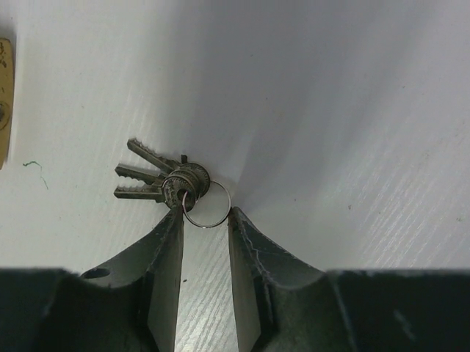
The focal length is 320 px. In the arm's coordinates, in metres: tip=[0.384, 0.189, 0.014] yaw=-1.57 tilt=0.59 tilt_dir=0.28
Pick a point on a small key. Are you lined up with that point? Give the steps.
Small key: at (183, 177)
Going straight down, the gripper lands at: (207, 207)
Error right in the picture: about -0.010 m
Error up in the picture: about 0.018 m
Picture right, in the arm's axes = (cos(yaw), sin(yaw)) = (cos(-1.57), sin(-1.57)) = (0.001, -1.000)
Picture up, in the arm's axes = (-sin(yaw), cos(yaw)) = (1.000, 0.001)
Move = error right * picture right + error up * picture up = -0.010 * (0.001, -1.000) + 0.018 * (1.000, 0.001) = (0.018, 0.010) m
Target = tip + move = (0.384, 0.189) + (0.018, 0.010) = (0.402, 0.199) m
Distance to move = sqrt(0.018^2 + 0.010^2) = 0.021 m
Lined up (within 0.02 m)? 0.021 >= 0.02, so no
